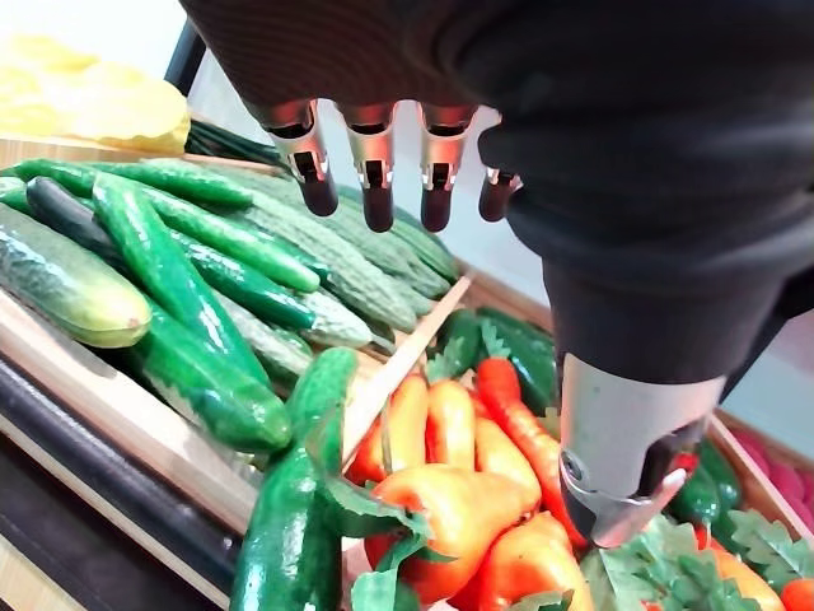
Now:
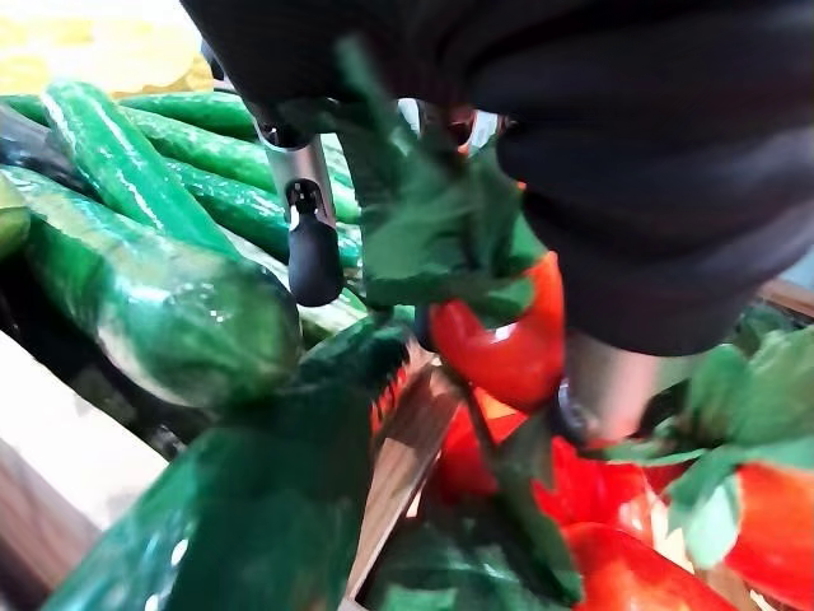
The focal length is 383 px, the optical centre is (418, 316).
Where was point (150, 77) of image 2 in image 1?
[142, 128]
